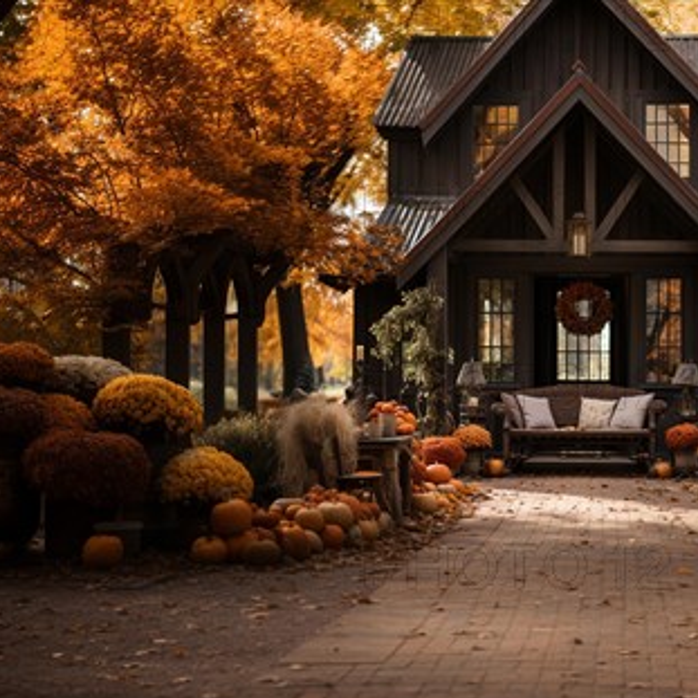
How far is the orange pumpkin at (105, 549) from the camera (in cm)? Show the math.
Edges: (81, 551), (125, 551)
Real span: about 34.1 cm
Apparent span = 125 - 81 = 44 px
Focal length: about 1630 px
Depth = focal length * real span / apparent span = 1630 * 34.1 / 44 = 1263.2 cm
